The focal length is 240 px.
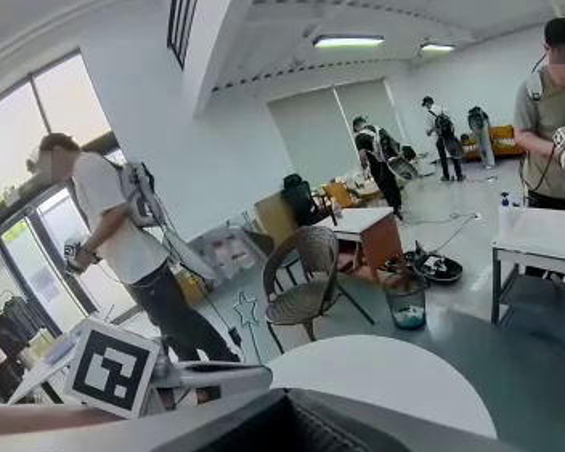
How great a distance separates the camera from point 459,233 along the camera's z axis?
2442 millimetres

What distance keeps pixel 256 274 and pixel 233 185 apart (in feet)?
5.358

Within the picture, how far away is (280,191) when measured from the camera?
4.319 m

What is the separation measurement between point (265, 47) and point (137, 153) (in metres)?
2.382

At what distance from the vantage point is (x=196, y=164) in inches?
149.80

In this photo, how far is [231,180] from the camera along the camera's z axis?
4.035m

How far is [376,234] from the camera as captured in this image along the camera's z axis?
5.726 ft

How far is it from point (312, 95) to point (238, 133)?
1.871 m

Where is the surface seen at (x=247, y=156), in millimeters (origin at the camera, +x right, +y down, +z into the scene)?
(-586, -1198, 4147)

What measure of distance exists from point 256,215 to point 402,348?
12.285ft

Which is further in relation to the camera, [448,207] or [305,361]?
[448,207]

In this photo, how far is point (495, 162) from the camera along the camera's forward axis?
13.812 feet

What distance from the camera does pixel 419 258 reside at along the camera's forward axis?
82.37 inches

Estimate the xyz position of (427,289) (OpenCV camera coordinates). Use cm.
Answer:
(125.4, 51.1, 183.3)

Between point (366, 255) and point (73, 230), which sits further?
point (73, 230)

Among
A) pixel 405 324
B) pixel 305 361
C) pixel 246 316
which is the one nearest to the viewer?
pixel 305 361

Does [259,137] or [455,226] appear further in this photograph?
[259,137]

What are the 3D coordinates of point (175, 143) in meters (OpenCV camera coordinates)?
(-1.666, -1.336, 3.674)

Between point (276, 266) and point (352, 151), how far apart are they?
447.5 cm

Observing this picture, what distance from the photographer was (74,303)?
316.8 centimetres

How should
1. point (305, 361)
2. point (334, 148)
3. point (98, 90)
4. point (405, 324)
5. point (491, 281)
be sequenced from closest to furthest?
1. point (305, 361)
2. point (405, 324)
3. point (491, 281)
4. point (98, 90)
5. point (334, 148)

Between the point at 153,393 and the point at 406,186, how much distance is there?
5.496 meters

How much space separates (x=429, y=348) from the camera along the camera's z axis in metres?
1.029
